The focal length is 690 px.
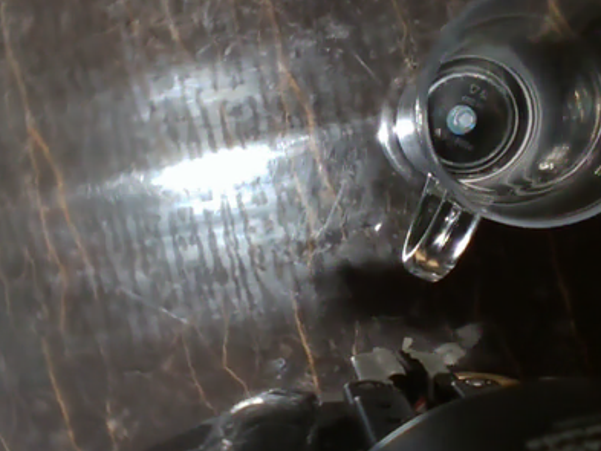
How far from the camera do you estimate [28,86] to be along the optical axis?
388 millimetres

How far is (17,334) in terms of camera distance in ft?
1.318

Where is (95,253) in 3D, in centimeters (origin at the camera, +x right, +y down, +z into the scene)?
(-11.8, 1.6, 39.6)

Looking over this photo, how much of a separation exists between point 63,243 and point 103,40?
11.8cm

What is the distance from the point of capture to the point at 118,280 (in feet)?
1.304

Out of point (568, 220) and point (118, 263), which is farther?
point (118, 263)

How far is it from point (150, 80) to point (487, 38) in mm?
187

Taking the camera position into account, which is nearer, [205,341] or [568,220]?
[568,220]

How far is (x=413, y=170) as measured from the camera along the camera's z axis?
1.276 ft

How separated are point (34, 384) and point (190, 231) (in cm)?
13.0

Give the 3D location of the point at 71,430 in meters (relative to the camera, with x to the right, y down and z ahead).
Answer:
(-0.135, 0.121, 0.406)

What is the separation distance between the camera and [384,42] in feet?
1.254

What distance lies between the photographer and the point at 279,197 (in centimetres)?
39.2

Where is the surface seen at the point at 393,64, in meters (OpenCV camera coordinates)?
(0.051, -0.089, 0.383)

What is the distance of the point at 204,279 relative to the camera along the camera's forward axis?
396mm

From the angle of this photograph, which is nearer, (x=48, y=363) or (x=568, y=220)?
(x=568, y=220)

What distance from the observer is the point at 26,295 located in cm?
39.9

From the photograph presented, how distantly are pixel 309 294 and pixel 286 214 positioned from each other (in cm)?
4.7

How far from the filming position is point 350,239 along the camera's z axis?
0.393 m

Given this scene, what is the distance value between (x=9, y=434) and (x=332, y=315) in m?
0.203

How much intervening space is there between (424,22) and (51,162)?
224 mm
